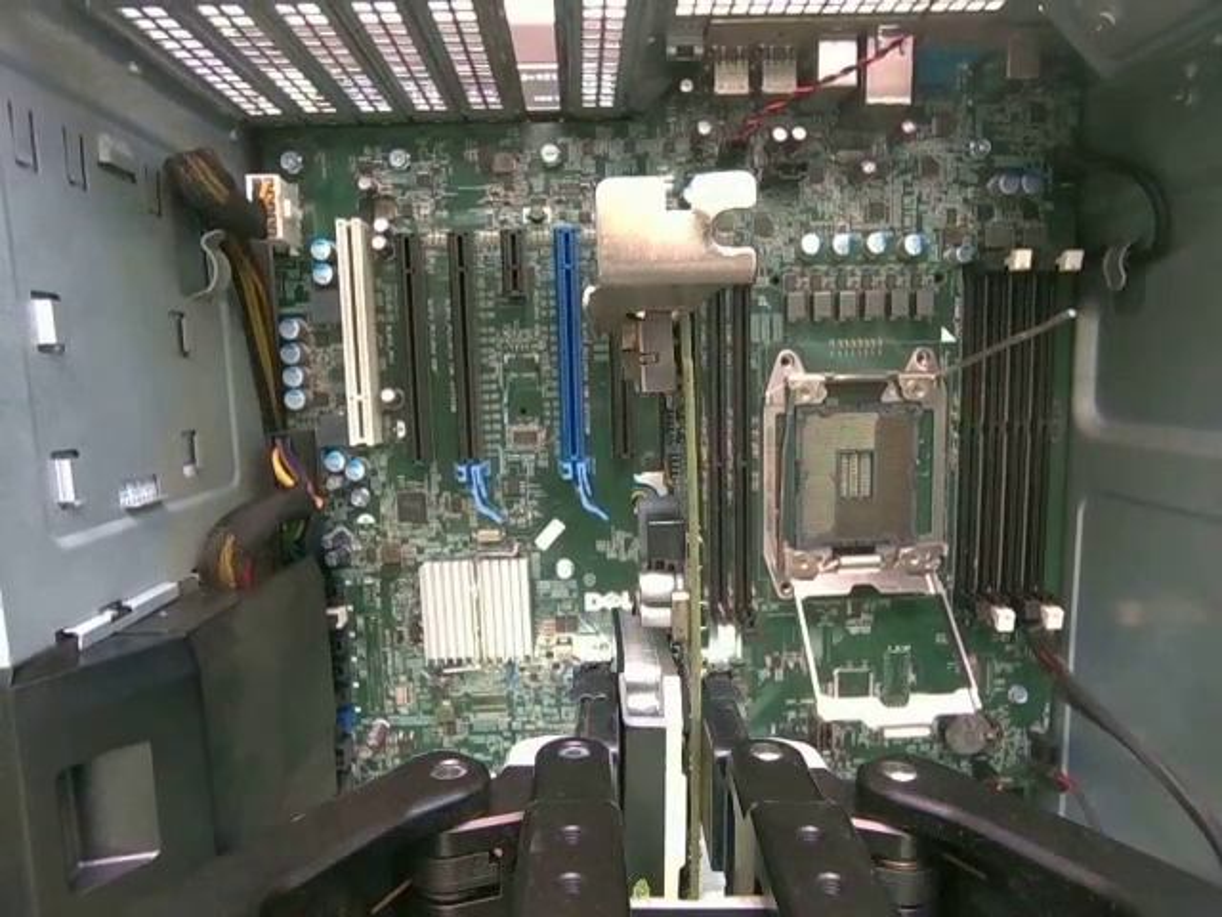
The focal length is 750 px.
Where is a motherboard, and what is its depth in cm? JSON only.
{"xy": [518, 411], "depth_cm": 30.4}
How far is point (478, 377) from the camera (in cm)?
30.2
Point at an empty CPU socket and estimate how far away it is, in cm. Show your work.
Position in the image: (852, 467)
Opposite edges: (854, 373), (854, 589)
Span in pixels = 589 - 373 = 216 px
Actual span ~ 8.8 cm
Distance from the camera = focal length * actual span / span in pixels = 750 * 8.8 / 216 = 30.6 cm
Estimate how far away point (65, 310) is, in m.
0.187
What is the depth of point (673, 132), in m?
0.293
